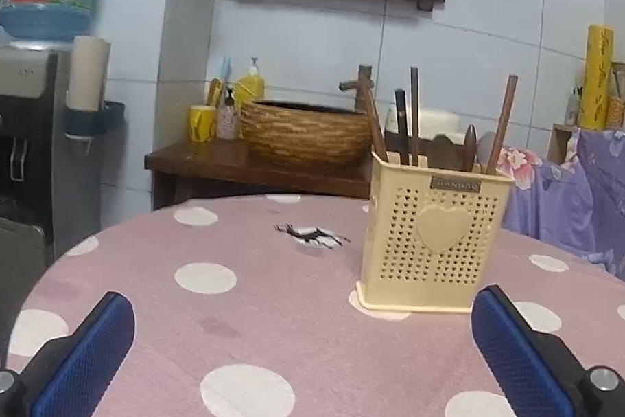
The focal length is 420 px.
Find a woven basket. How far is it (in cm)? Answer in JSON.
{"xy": [280, 130], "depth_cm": 102.3}
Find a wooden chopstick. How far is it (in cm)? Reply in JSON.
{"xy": [505, 109], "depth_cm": 43.4}
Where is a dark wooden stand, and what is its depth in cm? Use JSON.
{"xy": [216, 167], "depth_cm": 100.9}
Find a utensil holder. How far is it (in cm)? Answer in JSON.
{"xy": [433, 227], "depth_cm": 39.4}
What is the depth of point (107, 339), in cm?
9.1
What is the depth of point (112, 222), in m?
1.13
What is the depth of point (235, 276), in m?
0.46
